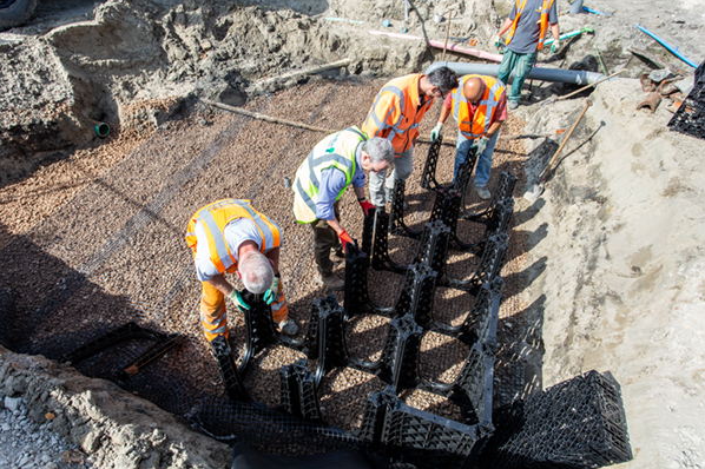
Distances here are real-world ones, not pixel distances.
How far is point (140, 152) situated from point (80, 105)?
149 cm

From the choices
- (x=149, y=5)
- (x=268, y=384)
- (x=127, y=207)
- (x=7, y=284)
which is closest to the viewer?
(x=268, y=384)

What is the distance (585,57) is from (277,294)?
8.59 meters

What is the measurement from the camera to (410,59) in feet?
29.1

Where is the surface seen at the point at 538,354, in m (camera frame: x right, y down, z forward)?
(2.00, 1.29, 4.04)

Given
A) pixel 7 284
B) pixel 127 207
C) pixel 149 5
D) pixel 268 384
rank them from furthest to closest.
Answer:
pixel 149 5
pixel 127 207
pixel 7 284
pixel 268 384

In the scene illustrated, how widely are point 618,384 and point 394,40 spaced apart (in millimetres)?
8345

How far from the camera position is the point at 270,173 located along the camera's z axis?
20.7 feet

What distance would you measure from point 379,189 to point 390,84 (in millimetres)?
1345

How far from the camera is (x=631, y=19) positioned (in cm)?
884

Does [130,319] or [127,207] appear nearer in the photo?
[130,319]

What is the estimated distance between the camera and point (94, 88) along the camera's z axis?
7115 mm

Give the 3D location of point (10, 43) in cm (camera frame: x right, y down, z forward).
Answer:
(-602, -337, 661)

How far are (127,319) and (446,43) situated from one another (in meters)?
7.71

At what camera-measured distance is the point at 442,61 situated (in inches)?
316

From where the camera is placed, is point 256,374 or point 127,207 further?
point 127,207

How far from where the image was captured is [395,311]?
4.36 m

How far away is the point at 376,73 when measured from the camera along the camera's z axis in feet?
30.0

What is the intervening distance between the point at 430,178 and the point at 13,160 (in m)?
6.76

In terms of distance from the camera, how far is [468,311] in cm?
458

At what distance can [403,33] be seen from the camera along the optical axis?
9.18 meters

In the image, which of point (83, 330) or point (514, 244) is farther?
point (514, 244)

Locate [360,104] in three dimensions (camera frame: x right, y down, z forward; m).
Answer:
(0.17, -2.79, 8.05)
